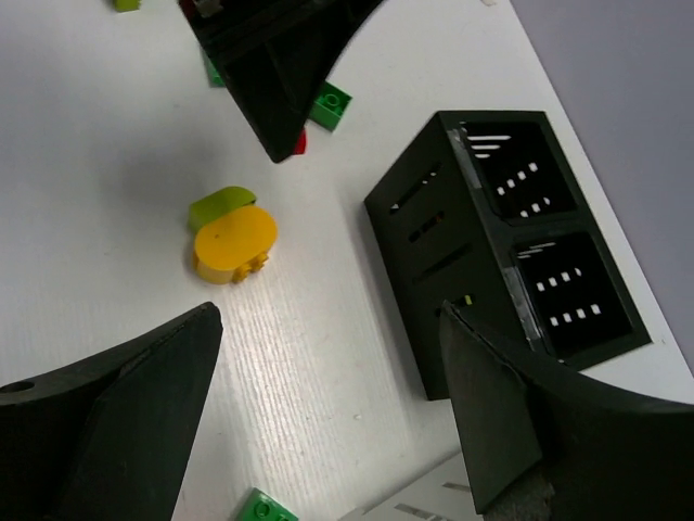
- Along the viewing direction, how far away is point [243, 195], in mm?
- 322 millimeters.
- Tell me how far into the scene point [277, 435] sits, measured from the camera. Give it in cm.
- 30.1 centimeters.
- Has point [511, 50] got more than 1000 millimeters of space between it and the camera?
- Nope.
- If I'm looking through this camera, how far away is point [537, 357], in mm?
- 97 millimeters.
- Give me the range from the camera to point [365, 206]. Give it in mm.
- 398 millimeters.
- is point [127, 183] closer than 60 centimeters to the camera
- Yep.
